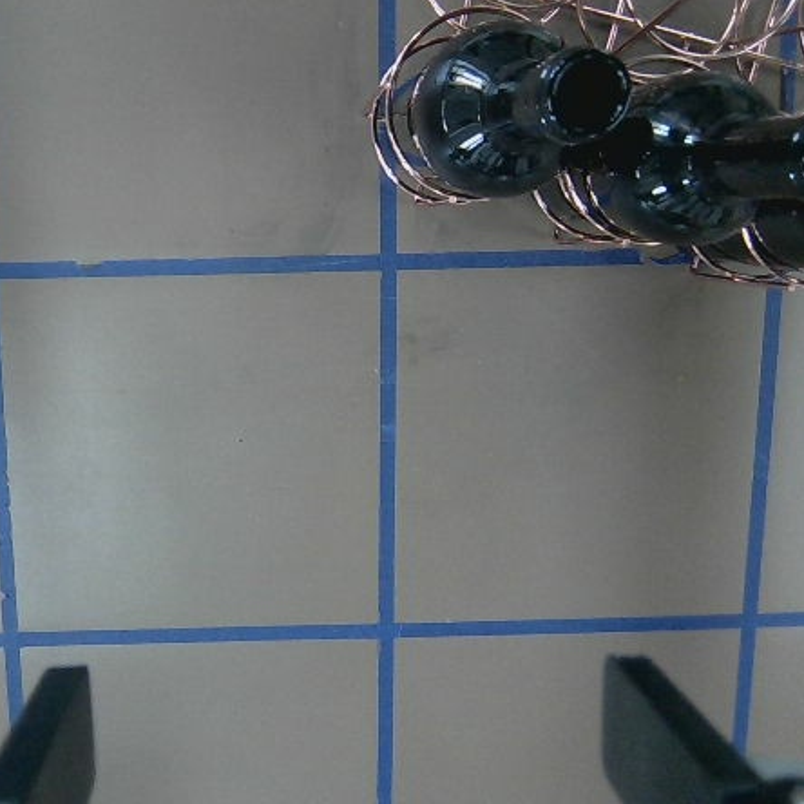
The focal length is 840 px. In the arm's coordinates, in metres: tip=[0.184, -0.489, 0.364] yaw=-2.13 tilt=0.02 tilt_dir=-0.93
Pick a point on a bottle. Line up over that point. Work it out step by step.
Bottle: pixel (699, 151)
Where the gripper would land: (296, 407)
Gap right in the image ≈ 0.154 m
Gap up in the image ≈ 0.122 m
Image right, in the arm's axes = (cos(yaw), sin(yaw)) = (cos(-2.13), sin(-2.13)) = (-0.531, -0.848)
Image up, in the arm's axes = (-sin(yaw), cos(yaw)) = (0.848, -0.531)
Move = gap right × image right + gap up × image up = 0.154 × (-0.531, -0.848) + 0.122 × (0.848, -0.531) = (0.022, -0.195) m
Goal = tip + move = (0.184, -0.489) + (0.022, -0.195) = (0.206, -0.684) m
Length of the move = √(0.022² + (-0.195)²) = 0.196 m
Already lined up (within 0.02 m)? 0.196 ≥ 0.02, so no
